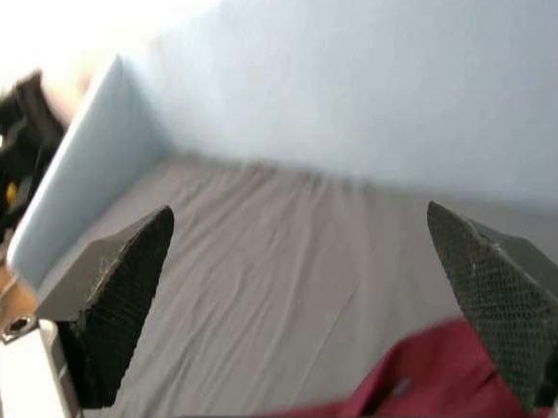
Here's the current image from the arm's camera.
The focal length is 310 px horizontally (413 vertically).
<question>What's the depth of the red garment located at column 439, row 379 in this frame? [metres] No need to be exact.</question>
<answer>0.28</answer>
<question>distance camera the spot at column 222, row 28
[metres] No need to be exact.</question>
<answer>0.74</answer>
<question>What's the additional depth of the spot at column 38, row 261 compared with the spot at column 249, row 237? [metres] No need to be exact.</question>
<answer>0.31</answer>
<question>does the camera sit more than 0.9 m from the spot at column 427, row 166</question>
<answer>No.</answer>
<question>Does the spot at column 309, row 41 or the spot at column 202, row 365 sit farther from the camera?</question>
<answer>spot at column 309, row 41</answer>
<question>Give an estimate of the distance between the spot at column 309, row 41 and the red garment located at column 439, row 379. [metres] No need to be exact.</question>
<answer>0.49</answer>
